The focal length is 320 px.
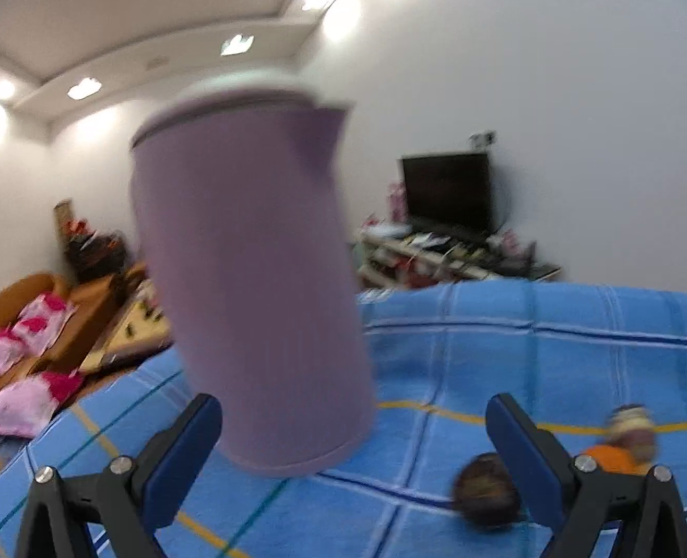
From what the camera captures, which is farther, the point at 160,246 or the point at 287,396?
the point at 287,396

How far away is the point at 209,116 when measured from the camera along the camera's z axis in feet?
0.396

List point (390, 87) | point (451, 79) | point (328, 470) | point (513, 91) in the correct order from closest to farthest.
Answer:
point (328, 470) → point (513, 91) → point (451, 79) → point (390, 87)

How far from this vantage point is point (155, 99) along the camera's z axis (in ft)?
10.488

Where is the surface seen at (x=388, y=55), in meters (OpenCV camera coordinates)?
(0.329, -1.740, 2.017)

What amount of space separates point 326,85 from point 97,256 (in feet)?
10.441

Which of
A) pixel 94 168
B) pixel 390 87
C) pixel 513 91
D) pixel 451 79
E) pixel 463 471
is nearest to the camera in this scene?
pixel 463 471

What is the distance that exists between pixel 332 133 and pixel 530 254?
4.685 ft

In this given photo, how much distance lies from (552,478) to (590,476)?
0.011 metres

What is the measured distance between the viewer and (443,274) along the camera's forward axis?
63.06 inches

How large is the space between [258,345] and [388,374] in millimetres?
148

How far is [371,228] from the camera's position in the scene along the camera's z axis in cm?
233.2

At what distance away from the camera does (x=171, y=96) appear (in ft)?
10.756

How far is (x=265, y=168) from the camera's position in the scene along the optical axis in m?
0.136

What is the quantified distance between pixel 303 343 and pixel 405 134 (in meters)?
2.355

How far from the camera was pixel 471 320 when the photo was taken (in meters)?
0.254

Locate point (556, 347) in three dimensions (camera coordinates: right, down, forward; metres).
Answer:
(0.168, 0.051, 0.208)

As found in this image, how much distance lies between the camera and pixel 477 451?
17.4cm

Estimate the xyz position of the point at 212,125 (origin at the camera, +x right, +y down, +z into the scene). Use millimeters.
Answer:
(-58, -69, 122)

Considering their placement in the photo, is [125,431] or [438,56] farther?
[438,56]

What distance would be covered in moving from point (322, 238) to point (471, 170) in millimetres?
1630

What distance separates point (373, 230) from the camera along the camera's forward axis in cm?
229.5

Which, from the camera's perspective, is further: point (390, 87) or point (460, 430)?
point (390, 87)
